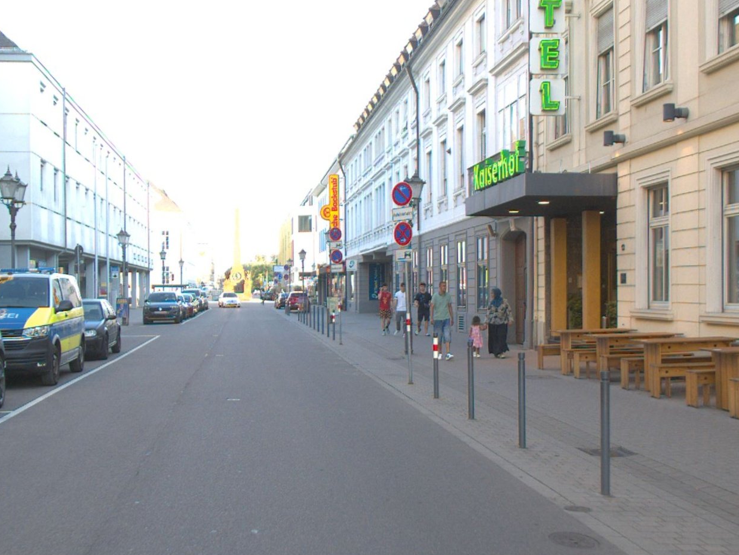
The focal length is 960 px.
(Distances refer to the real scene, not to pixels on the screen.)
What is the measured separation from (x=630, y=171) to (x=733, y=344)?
278 inches

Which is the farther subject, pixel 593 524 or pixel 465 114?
pixel 465 114

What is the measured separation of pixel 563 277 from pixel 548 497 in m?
17.8

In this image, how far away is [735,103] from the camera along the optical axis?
50.3 feet

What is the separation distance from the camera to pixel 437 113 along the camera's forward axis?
39.1m

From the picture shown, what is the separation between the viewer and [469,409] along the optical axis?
43.0 feet

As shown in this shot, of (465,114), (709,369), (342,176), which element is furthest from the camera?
(342,176)

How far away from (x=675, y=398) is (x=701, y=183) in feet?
13.7

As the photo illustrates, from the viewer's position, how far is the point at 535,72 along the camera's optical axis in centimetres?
2249

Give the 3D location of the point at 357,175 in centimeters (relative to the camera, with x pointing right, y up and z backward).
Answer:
(-88, 685, -6825)

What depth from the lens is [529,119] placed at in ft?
88.5

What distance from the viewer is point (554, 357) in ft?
72.4

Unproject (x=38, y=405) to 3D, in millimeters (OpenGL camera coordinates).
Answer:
(-4725, -1737, -13499)

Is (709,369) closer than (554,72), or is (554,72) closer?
(709,369)

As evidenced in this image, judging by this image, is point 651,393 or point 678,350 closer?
point 651,393

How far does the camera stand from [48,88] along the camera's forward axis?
1798 inches

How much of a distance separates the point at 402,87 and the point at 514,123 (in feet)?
61.0

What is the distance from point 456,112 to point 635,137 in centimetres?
1680

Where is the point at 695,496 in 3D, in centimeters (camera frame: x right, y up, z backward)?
(259, -166, -784)

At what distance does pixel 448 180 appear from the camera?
37.2 metres

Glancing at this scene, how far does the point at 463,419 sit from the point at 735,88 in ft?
23.2

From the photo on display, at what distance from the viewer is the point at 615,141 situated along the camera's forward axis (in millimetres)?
20156

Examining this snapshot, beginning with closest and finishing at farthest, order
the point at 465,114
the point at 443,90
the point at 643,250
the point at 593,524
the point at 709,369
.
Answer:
the point at 593,524, the point at 709,369, the point at 643,250, the point at 465,114, the point at 443,90
